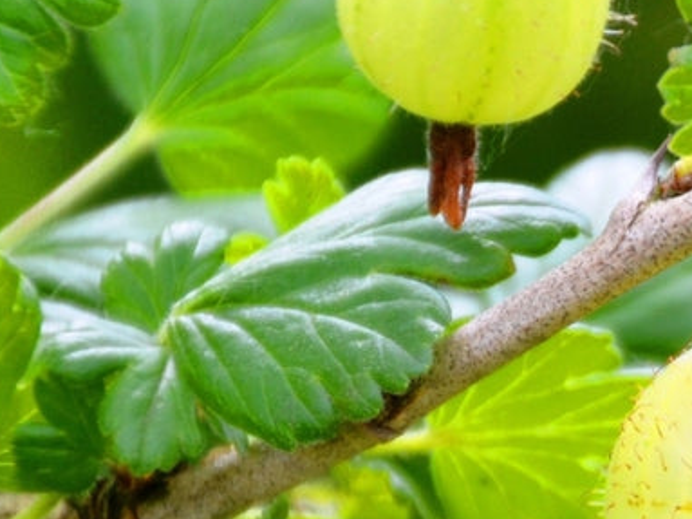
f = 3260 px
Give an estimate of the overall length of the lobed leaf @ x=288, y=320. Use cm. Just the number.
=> 3.6
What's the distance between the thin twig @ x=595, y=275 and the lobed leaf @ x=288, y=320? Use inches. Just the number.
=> 0.9
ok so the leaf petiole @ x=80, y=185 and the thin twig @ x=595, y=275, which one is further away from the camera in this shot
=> leaf petiole
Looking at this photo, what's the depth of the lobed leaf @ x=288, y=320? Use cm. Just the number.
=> 21.2
